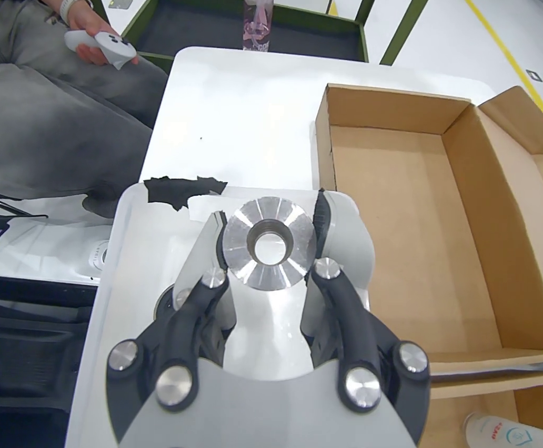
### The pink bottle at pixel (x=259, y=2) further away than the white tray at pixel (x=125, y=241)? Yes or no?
yes

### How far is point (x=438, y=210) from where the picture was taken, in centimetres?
Approximately 32.4 centimetres.

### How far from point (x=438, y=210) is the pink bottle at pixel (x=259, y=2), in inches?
That's roughly 24.9 inches.

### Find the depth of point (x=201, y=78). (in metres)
Maybe 0.389 metres.

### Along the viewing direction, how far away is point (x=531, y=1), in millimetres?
It's roughly 2190 millimetres from the lens.

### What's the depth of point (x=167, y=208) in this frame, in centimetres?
Its depth is about 24.4 centimetres.

